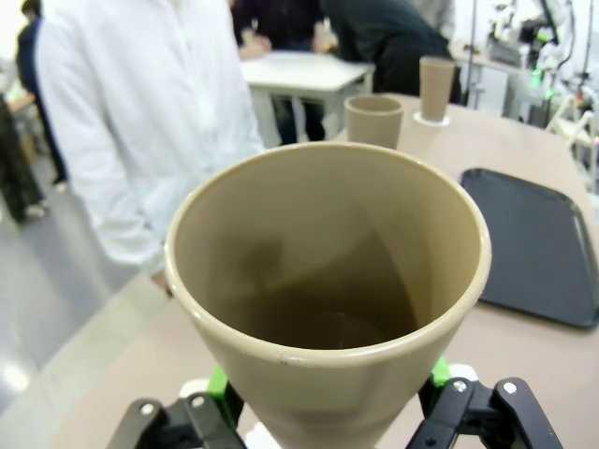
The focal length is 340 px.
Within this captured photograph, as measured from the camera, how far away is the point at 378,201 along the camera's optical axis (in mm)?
116

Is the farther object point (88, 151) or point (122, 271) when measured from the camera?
point (122, 271)

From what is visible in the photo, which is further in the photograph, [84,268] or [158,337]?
[84,268]

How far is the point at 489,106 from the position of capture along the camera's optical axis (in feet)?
7.518

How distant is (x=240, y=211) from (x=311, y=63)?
148.0 cm

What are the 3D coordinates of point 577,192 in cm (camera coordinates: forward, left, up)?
(55.9, -60.1, 8.4)

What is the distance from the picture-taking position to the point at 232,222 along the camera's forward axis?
0.357 feet

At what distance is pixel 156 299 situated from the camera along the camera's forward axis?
143.5cm

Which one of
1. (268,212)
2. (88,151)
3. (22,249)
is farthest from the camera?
(22,249)

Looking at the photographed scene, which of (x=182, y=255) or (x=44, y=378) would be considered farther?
(x=44, y=378)

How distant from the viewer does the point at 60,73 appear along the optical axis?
413mm

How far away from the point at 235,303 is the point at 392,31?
125.6 centimetres

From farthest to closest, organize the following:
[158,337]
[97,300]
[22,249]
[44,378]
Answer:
[22,249] → [97,300] → [44,378] → [158,337]

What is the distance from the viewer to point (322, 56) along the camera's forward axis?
150.9 centimetres

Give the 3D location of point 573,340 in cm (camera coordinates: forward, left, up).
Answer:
(31.3, -34.4, -13.8)

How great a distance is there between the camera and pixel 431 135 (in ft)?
2.459

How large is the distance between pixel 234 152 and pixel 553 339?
674 millimetres

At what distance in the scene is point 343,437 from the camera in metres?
0.094

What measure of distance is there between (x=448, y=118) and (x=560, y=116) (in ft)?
4.413

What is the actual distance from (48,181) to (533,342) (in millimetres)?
3331

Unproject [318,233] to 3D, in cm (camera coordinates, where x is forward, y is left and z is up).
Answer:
(12.8, -0.7, -0.1)

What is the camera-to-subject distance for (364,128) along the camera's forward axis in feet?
1.487

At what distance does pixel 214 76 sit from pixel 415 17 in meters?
0.854
